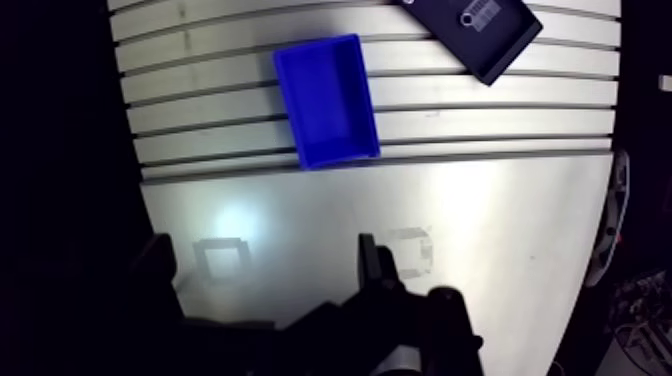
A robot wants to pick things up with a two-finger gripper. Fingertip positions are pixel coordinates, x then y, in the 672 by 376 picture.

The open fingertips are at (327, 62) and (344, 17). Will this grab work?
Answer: Yes

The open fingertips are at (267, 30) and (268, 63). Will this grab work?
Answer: No

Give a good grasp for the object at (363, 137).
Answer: [[283, 113], [305, 108]]

